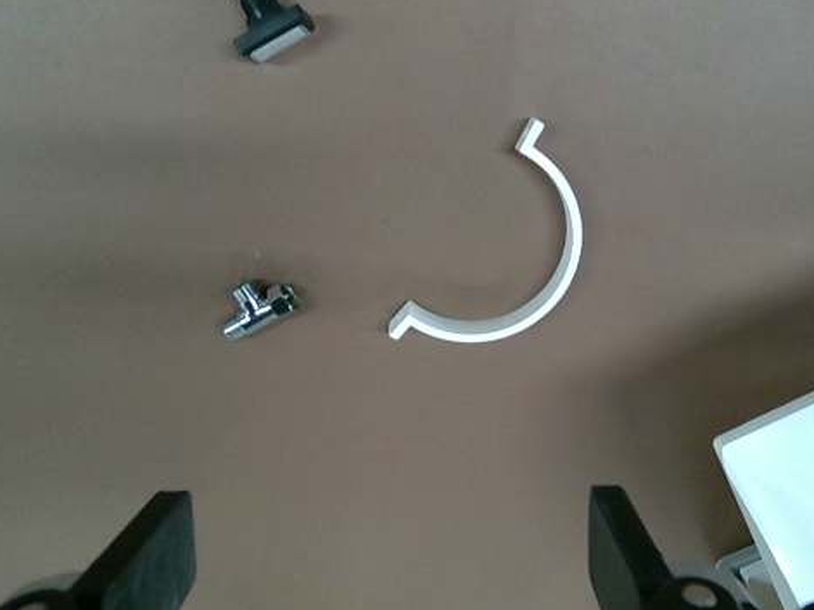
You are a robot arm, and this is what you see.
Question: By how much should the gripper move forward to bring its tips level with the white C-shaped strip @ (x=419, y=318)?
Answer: Approximately 34.4 centimetres.

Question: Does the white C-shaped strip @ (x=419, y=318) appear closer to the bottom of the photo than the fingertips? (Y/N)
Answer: N.

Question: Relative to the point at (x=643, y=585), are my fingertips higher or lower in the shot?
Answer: Higher.

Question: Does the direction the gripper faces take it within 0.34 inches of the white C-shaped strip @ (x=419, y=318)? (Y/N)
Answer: N

